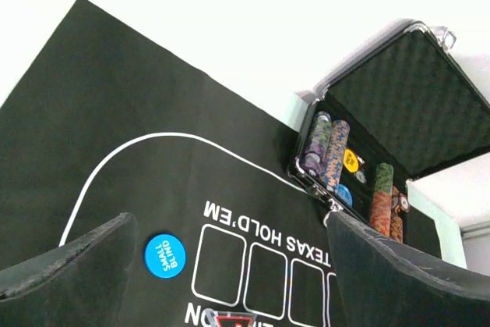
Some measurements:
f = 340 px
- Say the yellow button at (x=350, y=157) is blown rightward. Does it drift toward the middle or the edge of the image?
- the edge
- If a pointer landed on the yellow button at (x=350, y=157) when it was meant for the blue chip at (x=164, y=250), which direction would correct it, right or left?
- left
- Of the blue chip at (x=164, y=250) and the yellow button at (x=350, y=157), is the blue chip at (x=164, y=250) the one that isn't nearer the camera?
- no
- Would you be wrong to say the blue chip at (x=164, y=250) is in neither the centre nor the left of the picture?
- yes
